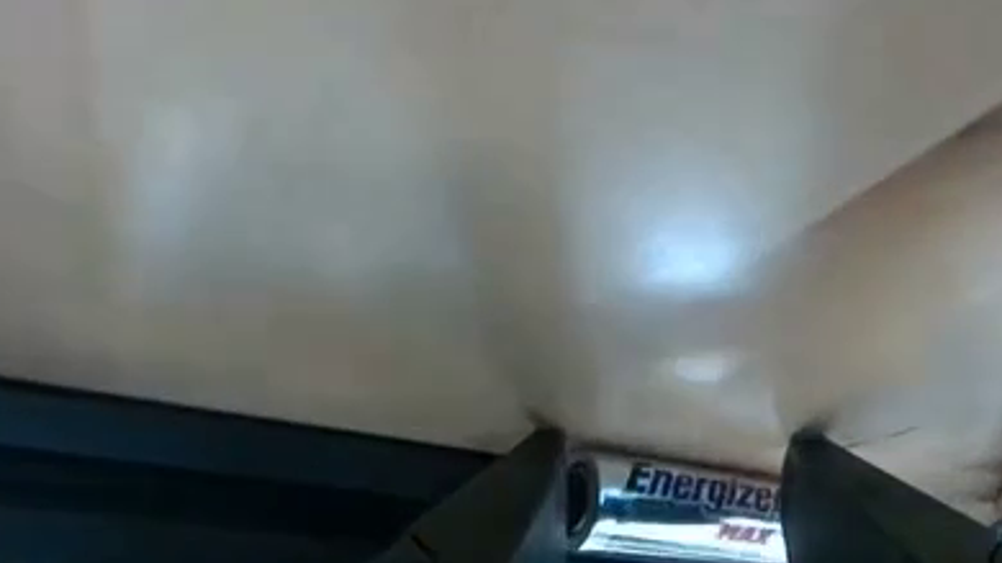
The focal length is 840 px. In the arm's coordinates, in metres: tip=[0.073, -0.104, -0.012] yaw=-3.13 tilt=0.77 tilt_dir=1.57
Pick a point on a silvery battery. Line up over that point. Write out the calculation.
Silvery battery: pixel (679, 515)
Going straight down, the gripper lands at: (679, 426)
Error right in the image ~ 0.000 m
Error up in the image ~ -0.008 m
Image right, in the arm's axes = (cos(yaw), sin(yaw)) = (cos(-3.13), sin(-3.13)) = (-1.000, -0.012)
Image up, in the arm's axes = (-sin(yaw), cos(yaw)) = (0.012, -1.000)
Move = error right * image right + error up * image up = 0.000 * (-1.000, -0.012) + (-0.008) * (0.012, -1.000) = (0.000, 0.008) m
Goal = tip + move = (0.073, -0.104) + (0.000, 0.008) = (0.073, -0.096) m
Distance to move = sqrt(0.000**2 + 0.008**2) = 0.008 m
Lined up to begin with (within 0.02 m)? 0.008 < 0.02, so yes
